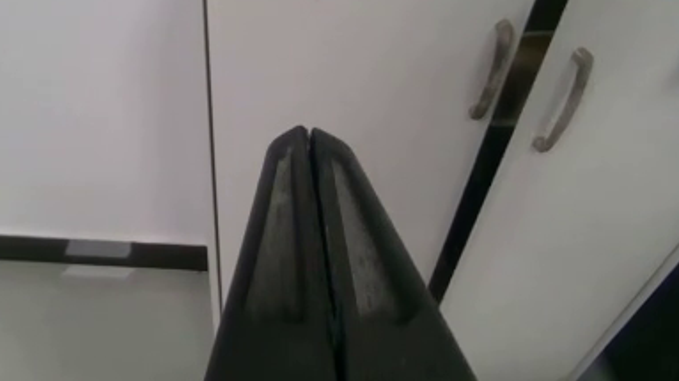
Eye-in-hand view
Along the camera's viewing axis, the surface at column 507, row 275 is 68.3 cm out.
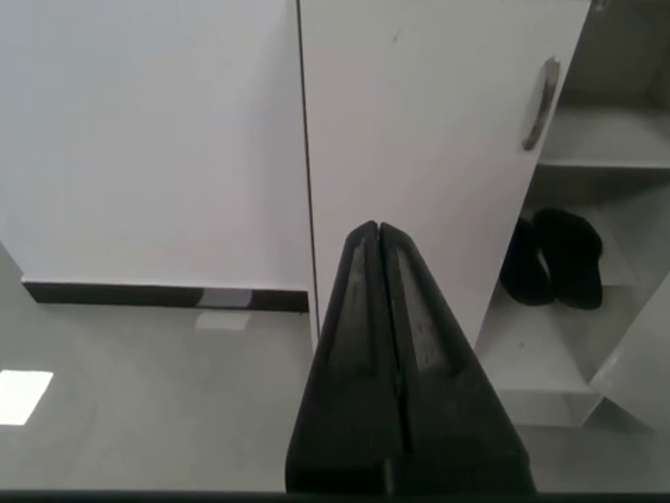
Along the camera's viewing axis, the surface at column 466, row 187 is 53.6 cm out.
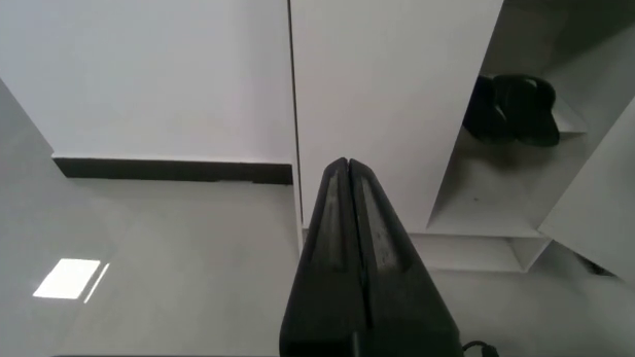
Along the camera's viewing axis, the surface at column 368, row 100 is 47.4 cm out.
